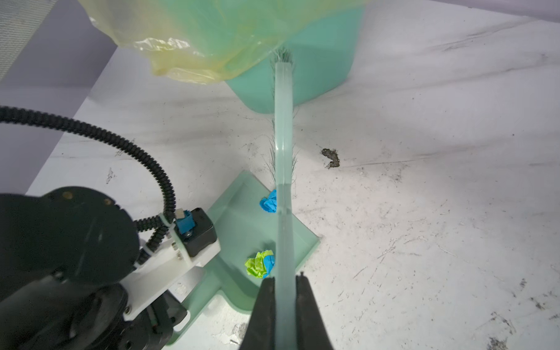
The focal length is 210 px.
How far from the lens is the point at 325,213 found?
0.282 meters

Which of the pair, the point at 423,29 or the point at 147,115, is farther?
the point at 147,115

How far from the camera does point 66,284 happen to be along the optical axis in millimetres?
99

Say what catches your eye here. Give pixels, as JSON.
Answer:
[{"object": "brush", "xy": [283, 134]}]

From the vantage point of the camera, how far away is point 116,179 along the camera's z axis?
0.383 m

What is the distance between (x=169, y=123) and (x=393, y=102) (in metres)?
0.372

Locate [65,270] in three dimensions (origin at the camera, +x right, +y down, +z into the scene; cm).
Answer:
(-10.0, 4.2, 10.0)

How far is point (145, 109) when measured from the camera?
401mm

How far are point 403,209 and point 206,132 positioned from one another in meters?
0.314

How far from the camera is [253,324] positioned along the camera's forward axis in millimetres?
69

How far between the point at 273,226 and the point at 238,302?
96 mm

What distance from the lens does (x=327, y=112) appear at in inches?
12.24

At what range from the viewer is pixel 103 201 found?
133 millimetres

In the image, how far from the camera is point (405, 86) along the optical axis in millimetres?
290

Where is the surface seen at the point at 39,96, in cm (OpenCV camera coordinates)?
(-49.0, -15.1, 42.8)

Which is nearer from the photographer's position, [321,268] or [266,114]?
[321,268]

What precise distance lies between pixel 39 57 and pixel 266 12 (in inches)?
21.06

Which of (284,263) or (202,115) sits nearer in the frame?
(284,263)
